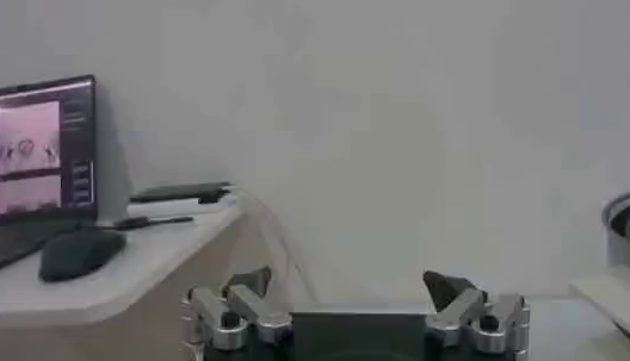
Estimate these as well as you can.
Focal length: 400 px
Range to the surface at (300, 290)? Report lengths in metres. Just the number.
0.686
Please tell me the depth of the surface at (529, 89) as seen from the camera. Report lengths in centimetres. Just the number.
56.3
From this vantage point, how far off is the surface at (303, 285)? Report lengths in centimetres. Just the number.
68.4
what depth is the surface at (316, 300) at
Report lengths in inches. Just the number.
26.9
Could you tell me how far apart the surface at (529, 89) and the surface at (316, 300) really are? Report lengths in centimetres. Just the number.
47.8
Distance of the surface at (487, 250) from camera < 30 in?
Yes.
